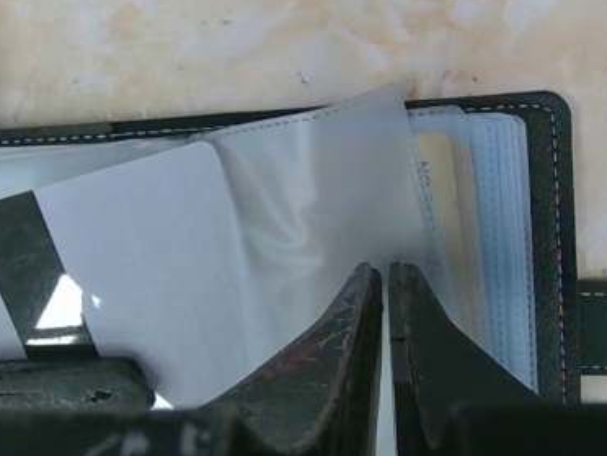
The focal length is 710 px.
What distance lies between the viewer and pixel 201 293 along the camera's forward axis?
15.7 centimetres

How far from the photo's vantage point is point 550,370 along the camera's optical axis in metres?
0.153

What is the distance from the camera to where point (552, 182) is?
0.146m

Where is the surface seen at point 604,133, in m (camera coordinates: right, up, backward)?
(0.064, 0.020, -0.142)

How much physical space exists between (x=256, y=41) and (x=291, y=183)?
34 millimetres

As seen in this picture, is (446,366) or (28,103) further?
(28,103)

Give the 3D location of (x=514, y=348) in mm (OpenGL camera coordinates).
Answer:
(47, -27, -154)

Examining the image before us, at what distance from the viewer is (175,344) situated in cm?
15.8

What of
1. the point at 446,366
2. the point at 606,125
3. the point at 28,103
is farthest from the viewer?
the point at 28,103

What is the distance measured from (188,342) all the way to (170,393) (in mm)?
12

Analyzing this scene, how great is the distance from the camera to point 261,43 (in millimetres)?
161

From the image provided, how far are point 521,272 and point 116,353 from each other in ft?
0.290

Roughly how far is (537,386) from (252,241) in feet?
0.233

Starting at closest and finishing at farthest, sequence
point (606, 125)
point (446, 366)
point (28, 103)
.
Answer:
1. point (446, 366)
2. point (606, 125)
3. point (28, 103)

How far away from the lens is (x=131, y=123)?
0.569 ft

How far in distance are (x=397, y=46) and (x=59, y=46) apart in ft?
0.268

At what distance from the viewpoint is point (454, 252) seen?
0.502 feet

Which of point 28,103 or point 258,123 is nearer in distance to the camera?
point 258,123

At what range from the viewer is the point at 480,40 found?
14.6cm

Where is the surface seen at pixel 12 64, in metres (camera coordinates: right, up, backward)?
(-0.070, 0.040, -0.180)

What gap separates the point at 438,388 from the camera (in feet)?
0.270

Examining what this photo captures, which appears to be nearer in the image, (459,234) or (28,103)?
(459,234)

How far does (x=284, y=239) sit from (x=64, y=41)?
0.073m
